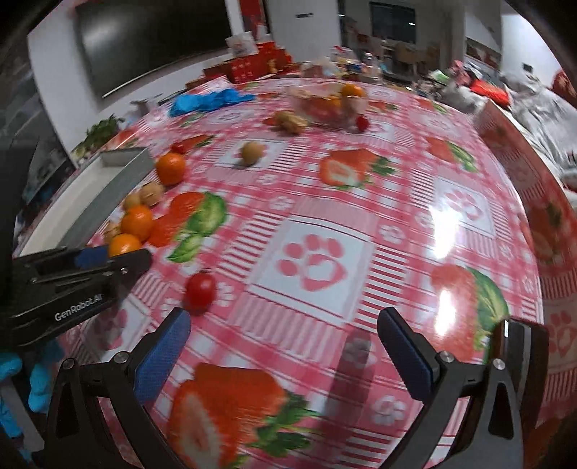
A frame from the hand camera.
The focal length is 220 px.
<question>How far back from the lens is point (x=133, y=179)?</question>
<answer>24.3 cm.</answer>
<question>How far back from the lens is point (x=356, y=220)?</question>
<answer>17.0 cm.</answer>
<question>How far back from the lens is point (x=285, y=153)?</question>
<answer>24.4 cm.</answer>
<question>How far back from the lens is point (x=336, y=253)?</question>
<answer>15.4 cm.</answer>
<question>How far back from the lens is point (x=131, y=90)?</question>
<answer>121.8 cm.</answer>
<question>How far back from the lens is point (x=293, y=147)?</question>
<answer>25.1 cm.</answer>
